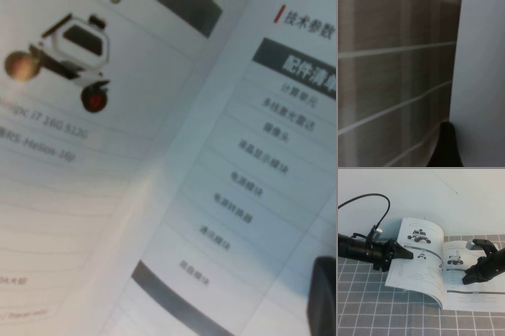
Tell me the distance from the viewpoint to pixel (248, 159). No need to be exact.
119 mm
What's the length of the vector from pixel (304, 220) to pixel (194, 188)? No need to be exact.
33 mm
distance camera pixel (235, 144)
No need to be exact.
121 mm
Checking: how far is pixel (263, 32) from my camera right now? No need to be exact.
125 mm
